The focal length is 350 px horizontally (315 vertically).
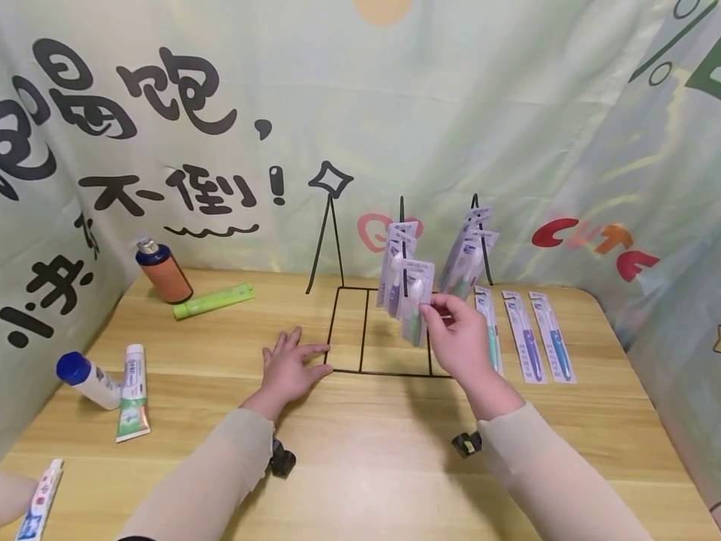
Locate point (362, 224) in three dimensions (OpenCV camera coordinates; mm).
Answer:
(3, -94, 643)

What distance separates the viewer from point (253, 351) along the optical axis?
2.137 feet

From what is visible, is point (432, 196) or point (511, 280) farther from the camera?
point (511, 280)

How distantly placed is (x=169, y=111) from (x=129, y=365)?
0.45 metres

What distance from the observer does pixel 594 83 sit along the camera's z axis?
41.5 centimetres

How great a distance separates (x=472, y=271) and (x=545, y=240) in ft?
0.79

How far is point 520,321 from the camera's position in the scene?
69.5 centimetres

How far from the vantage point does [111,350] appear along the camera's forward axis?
0.65 metres

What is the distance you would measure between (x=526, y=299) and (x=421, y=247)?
26.9 centimetres

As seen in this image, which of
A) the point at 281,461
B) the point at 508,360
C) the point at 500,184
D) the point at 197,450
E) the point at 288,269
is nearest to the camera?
the point at 197,450

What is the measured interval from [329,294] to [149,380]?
352mm

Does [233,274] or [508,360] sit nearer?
[508,360]

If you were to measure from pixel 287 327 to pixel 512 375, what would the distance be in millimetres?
427

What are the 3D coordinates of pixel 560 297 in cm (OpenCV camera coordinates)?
(44.1, 6.6, 74.9)

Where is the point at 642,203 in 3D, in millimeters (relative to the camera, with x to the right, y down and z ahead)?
(472, -124, 561)

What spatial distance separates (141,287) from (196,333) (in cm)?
19.1

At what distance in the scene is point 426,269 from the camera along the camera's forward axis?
0.42 m

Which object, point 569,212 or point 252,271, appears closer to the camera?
point 569,212

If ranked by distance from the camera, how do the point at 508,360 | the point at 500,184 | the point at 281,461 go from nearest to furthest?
the point at 281,461 → the point at 500,184 → the point at 508,360

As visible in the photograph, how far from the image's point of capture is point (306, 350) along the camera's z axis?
600mm

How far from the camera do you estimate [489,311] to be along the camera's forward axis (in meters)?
0.71

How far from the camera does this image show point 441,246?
66.6cm

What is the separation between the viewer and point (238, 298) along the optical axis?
0.74 m
